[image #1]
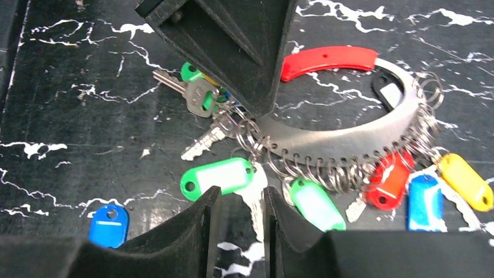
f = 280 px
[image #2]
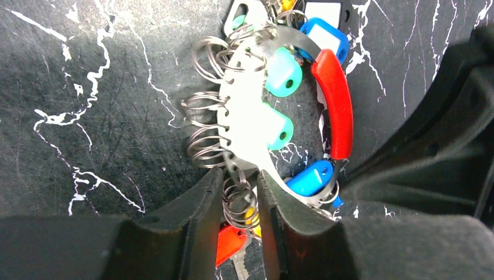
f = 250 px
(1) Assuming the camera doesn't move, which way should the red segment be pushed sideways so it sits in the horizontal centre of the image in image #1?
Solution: left
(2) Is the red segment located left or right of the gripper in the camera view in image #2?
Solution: right
